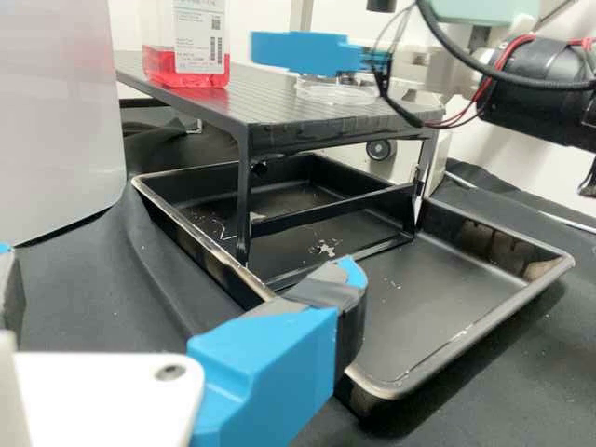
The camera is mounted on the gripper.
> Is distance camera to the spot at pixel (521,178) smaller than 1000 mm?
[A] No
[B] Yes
B
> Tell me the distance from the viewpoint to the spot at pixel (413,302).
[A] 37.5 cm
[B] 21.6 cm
A
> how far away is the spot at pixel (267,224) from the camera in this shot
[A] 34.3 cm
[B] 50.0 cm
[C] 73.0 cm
A
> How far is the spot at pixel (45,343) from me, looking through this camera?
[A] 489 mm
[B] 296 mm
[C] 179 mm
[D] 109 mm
B
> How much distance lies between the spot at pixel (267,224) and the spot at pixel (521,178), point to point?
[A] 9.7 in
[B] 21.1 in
B
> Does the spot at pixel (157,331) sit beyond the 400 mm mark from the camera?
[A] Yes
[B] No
B
